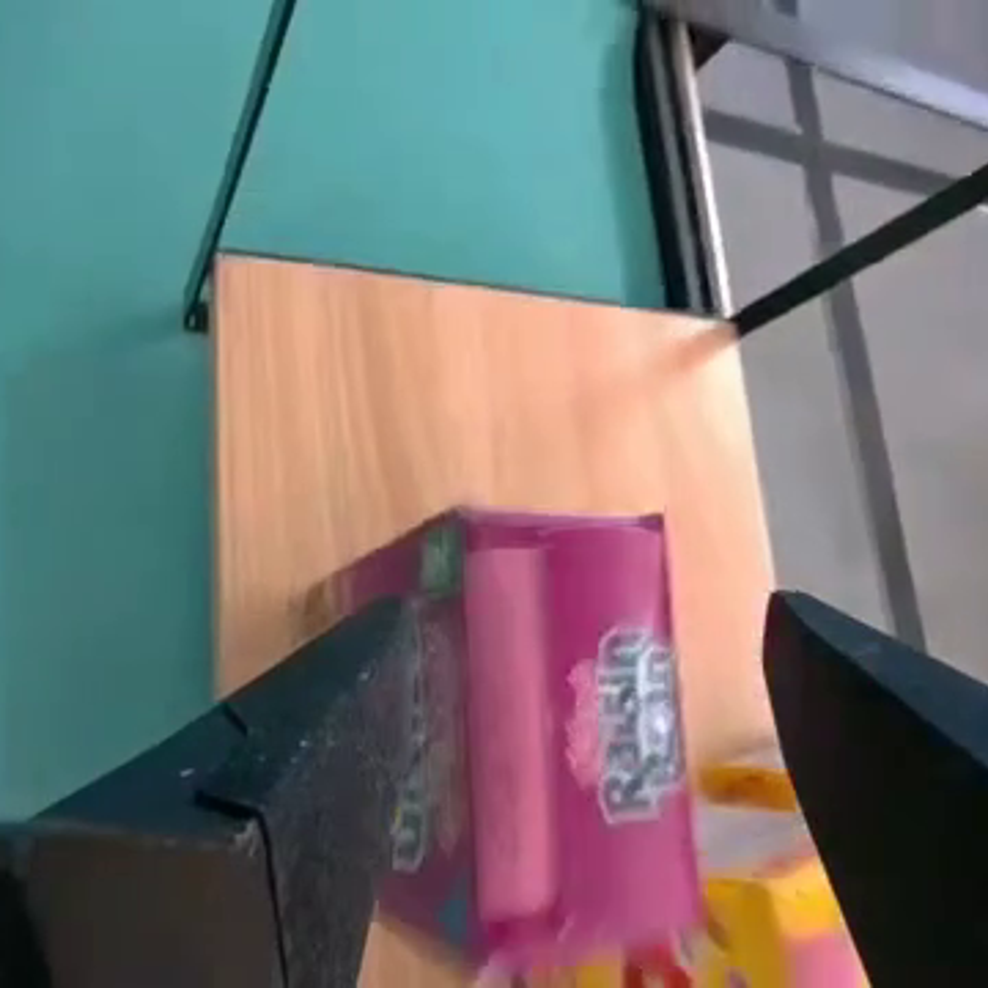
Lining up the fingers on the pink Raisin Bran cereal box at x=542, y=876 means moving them 0.01 m left and 0.04 m down.
